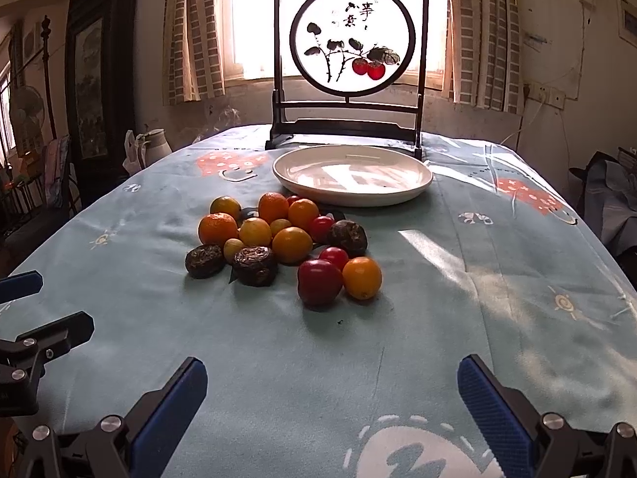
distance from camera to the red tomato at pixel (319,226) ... 33.1 centimetres
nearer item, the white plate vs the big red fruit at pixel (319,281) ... the big red fruit
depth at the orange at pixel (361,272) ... 25.3 centimetres
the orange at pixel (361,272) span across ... 3.2 centimetres
